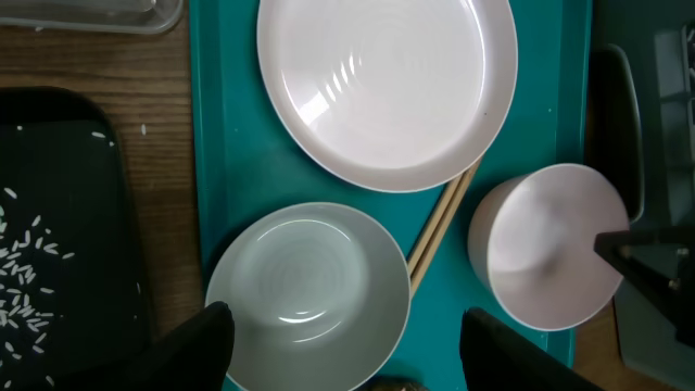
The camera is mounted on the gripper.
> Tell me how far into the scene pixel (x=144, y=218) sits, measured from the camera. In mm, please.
about 214 millimeters
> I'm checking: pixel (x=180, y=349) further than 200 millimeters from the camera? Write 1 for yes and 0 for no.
0
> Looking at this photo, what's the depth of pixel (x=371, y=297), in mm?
about 240 millimeters
